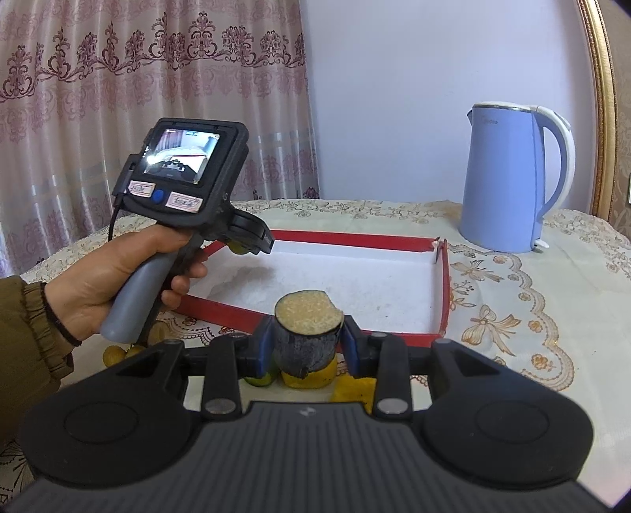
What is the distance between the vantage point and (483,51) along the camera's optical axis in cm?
72.0

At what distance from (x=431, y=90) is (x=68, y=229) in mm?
1394

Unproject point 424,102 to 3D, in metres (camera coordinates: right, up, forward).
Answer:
(0.465, 0.581, 0.984)

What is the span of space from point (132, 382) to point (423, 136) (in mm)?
1217

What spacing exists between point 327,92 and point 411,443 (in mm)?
1428

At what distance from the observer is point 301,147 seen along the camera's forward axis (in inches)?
55.35

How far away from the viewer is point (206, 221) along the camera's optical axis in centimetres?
19.3

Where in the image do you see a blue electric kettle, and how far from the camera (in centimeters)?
(513, 178), 34.9 centimeters

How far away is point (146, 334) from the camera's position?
8.00 inches

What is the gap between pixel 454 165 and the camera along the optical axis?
1015 millimetres

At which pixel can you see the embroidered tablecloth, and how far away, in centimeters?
(532,308), 25.3 centimeters

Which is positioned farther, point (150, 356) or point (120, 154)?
point (120, 154)

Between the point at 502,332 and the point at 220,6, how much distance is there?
1.378 metres

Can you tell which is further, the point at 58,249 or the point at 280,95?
the point at 280,95

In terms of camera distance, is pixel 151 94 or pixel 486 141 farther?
pixel 151 94

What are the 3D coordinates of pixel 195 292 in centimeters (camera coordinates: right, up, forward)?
(-14.1, -5.4, 35.3)

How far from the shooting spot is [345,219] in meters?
0.566

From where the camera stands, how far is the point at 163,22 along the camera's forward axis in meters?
0.747

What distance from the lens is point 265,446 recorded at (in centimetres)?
4.5
